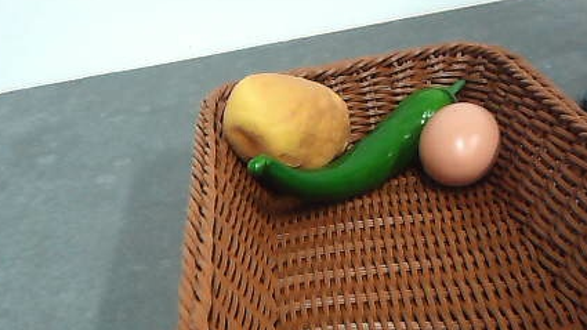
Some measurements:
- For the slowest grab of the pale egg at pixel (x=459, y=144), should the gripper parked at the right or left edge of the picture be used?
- left
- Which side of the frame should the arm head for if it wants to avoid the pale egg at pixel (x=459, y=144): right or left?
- left
